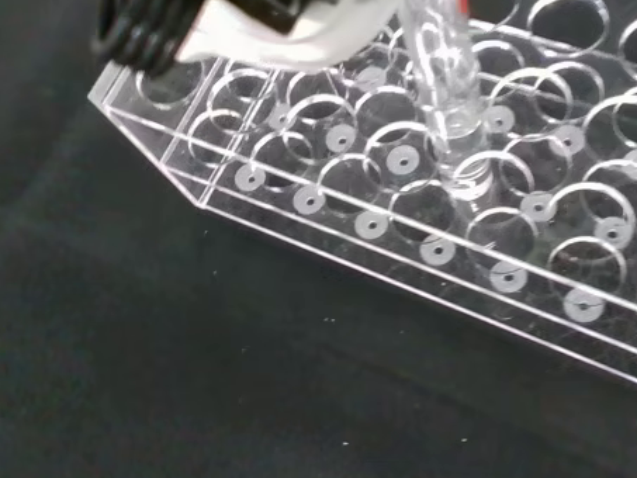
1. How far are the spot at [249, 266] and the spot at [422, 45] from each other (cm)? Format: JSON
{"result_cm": 11.5}
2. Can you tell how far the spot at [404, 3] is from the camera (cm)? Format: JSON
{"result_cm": 18.6}
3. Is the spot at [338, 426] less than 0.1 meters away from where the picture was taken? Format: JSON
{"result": false}
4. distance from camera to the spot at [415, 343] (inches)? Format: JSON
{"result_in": 10.4}
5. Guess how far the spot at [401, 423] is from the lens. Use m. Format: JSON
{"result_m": 0.257}
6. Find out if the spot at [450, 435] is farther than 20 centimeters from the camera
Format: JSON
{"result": true}
